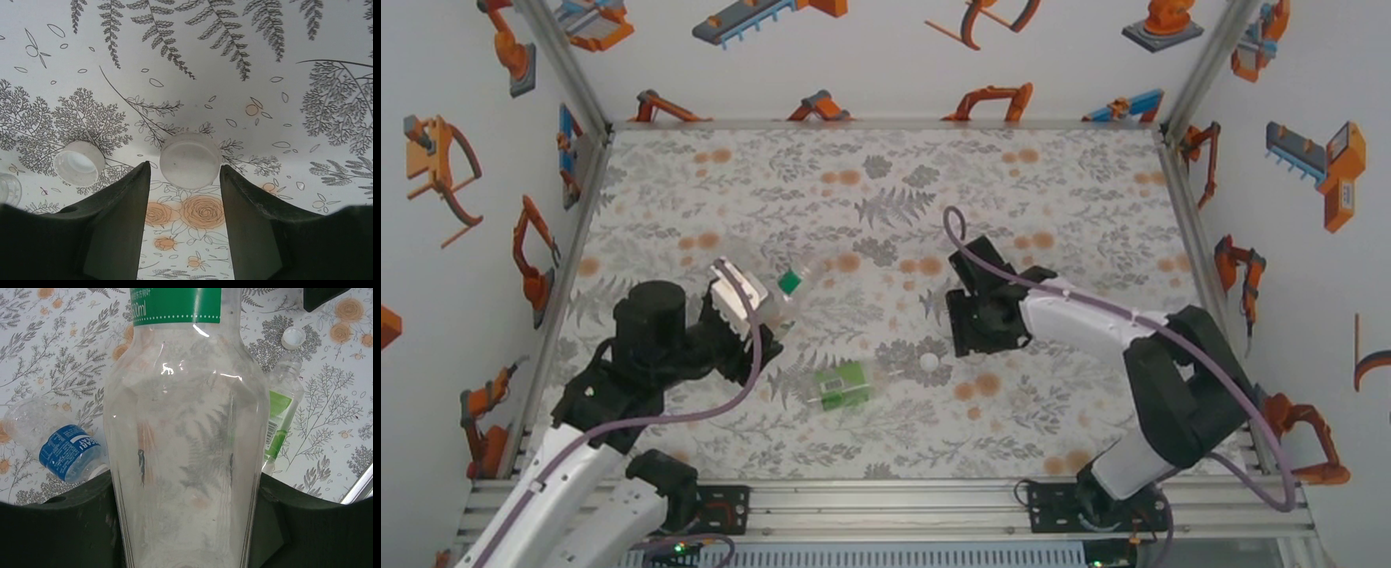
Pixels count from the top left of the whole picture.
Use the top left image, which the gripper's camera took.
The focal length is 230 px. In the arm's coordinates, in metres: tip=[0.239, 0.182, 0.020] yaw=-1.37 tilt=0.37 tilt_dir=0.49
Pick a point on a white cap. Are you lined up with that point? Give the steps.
White cap: at (190, 158)
Spot straight below the gripper: (184, 168)
Error right in the image: about 0.003 m
Error up in the image: about 0.010 m
Image right, in the arm's axes = (cos(yaw), sin(yaw)) = (cos(-1.37), sin(-1.37)) = (0.199, -0.980)
Image up, in the arm's axes = (-sin(yaw), cos(yaw)) = (0.980, 0.199)
Move = error right * image right + error up * image up = 0.003 * (0.199, -0.980) + 0.010 * (0.980, 0.199) = (0.010, -0.001) m
Goal = tip + move = (0.239, 0.182) + (0.010, -0.001) = (0.249, 0.181) m
Length of the move = sqrt(0.010^2 + (-0.001)^2) = 0.010 m
Lined up (within 0.02 m)? 0.010 < 0.02, so yes
